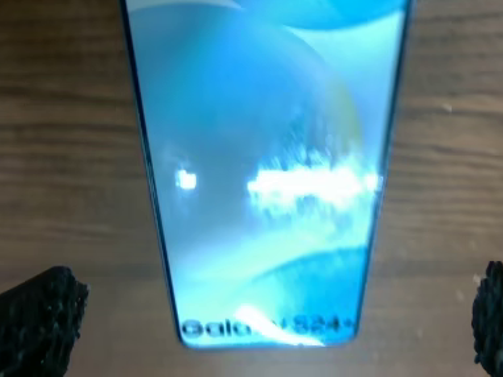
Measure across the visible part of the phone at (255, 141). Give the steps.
Physical size ≈ 7.5 cm
Edges: (143, 143), (389, 139)
Size in pixels = sqrt((389 - 143)^2 + (143 - 139)^2) = 246 px
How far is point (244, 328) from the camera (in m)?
0.173
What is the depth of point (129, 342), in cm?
18.8
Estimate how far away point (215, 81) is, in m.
0.119
